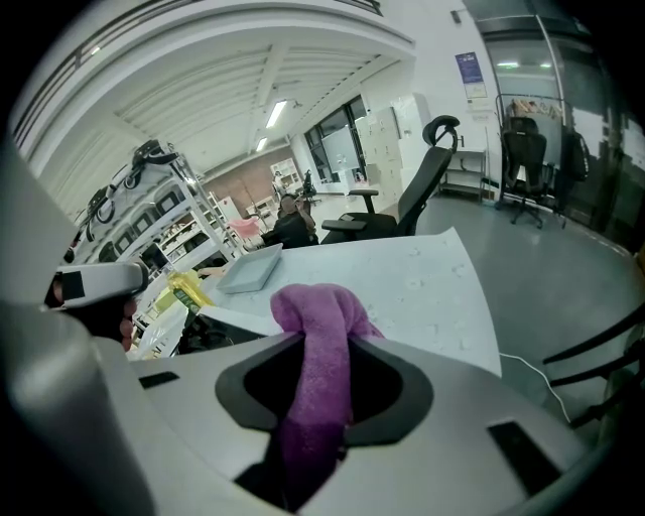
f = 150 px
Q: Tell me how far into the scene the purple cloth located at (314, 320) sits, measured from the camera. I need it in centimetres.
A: 8.9 cm
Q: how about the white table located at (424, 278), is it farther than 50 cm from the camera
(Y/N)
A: N
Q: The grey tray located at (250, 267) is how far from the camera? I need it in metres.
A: 0.472 m
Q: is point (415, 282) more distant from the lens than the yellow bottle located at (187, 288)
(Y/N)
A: N
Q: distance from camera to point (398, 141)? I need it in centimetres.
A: 194.1 cm
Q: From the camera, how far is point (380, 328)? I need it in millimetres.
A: 189 mm
